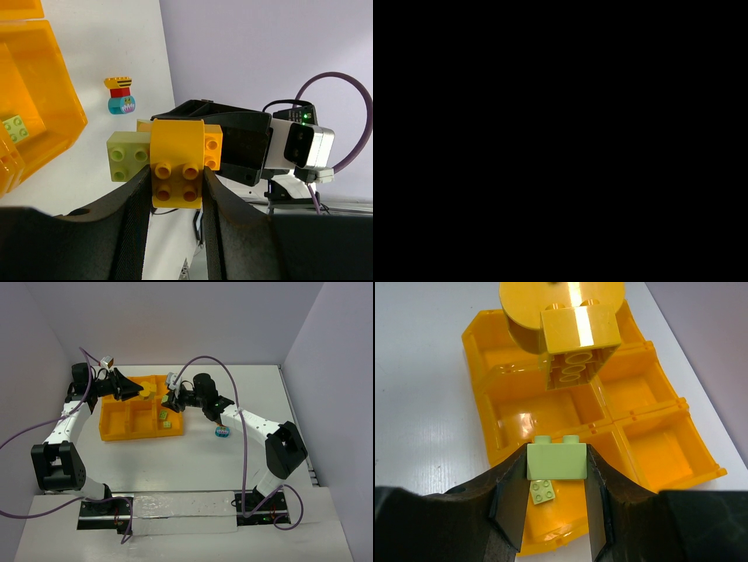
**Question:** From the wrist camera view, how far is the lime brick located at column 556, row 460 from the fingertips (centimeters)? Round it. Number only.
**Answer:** 2

